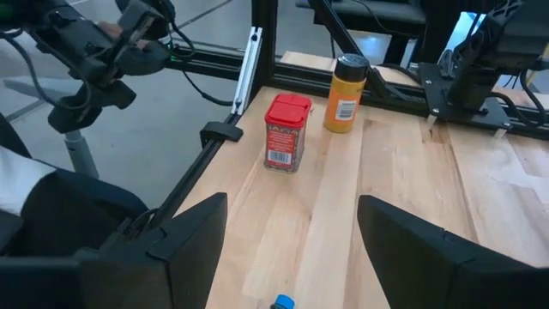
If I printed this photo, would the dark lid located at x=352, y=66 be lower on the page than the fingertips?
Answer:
no
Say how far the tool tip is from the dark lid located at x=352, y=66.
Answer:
roughly 0.315 m
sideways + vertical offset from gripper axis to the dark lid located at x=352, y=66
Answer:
0.096 m right / 0.037 m up
